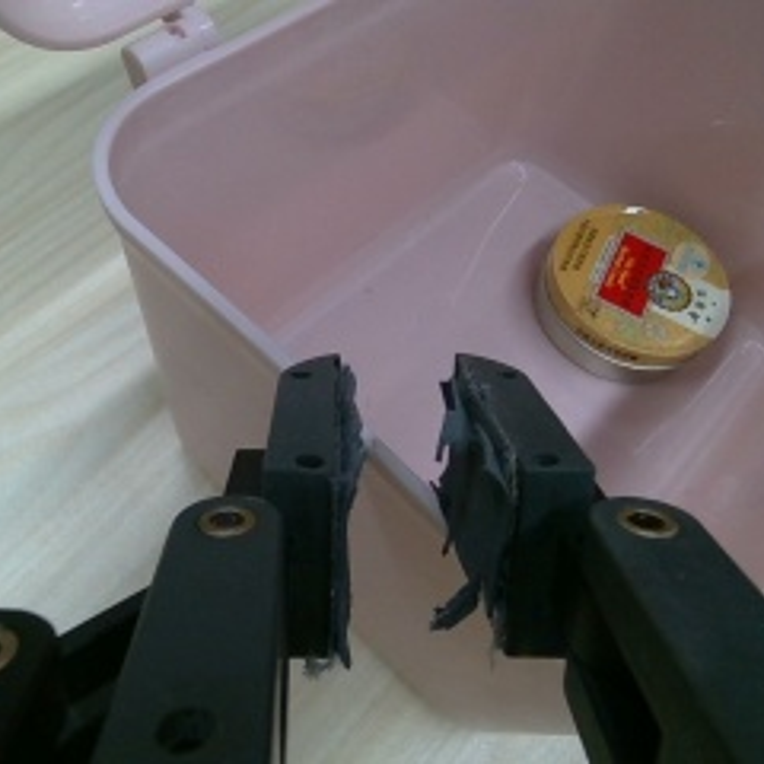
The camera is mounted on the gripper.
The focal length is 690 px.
The box at (348, 167) has a depth from the camera of 21.9 cm.
Edge to edge, the round tin at (635, 284) spans 6.7 cm.
The depth of the round tin at (635, 284) is 25.8 cm.
